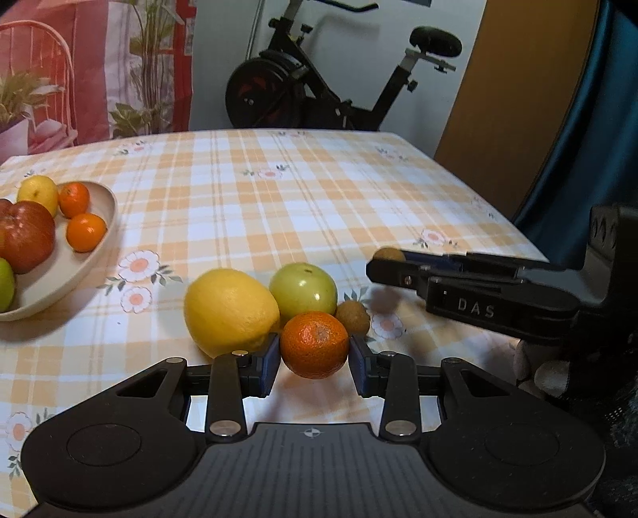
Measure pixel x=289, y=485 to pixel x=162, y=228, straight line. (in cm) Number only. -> 28.0
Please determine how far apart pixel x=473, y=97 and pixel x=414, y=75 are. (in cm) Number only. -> 66.1
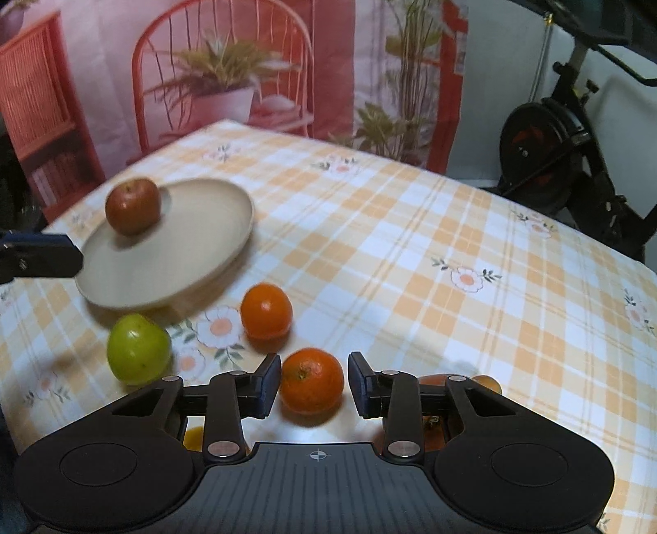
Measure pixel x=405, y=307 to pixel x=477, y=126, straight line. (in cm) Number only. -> 136.6
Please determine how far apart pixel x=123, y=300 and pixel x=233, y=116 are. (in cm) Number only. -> 54.9
